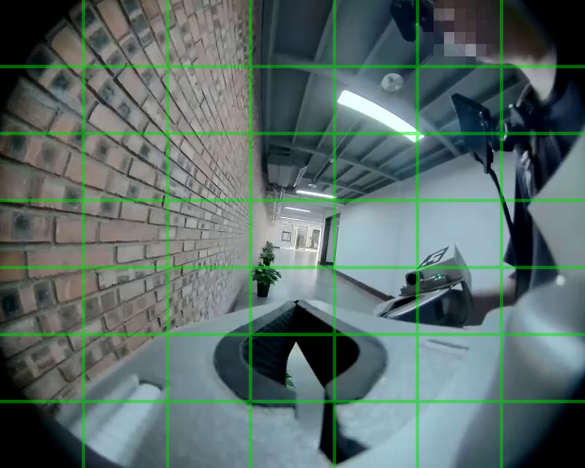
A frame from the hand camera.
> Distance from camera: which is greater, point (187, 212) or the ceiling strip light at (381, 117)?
the ceiling strip light at (381, 117)
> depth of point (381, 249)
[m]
approximately 3.10 m
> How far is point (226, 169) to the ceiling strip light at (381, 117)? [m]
approximately 1.69 m
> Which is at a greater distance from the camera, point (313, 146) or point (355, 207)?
point (355, 207)
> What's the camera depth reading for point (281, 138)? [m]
approximately 2.28 m
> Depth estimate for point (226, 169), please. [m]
approximately 0.99 m
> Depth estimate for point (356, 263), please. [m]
approximately 3.93 m
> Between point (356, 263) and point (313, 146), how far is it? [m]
approximately 3.31 m
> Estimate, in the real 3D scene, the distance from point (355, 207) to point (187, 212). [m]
approximately 4.64 m
